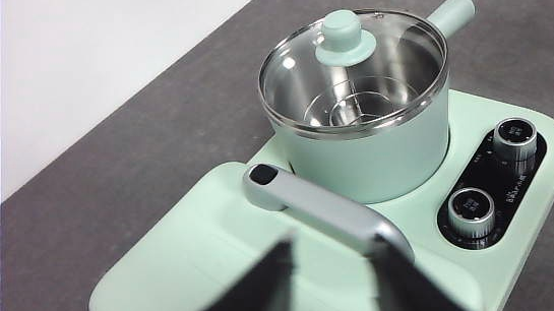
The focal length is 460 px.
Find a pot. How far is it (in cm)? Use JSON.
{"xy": [353, 85], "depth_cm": 44.3}
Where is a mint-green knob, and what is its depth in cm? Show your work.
Pixel: (347, 45)
Opposite edges: (322, 33), (374, 47)
Size in pixels = sqrt((374 - 322)**2 + (47 - 33)**2) = 54 px
Actual size ~ 4.2 cm
Distance = focal length * actual size / size in pixels = 460 * 4.2 / 54 = 35.8 cm
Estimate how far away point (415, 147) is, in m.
0.357
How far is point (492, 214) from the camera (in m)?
0.334
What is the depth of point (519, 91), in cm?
51.8
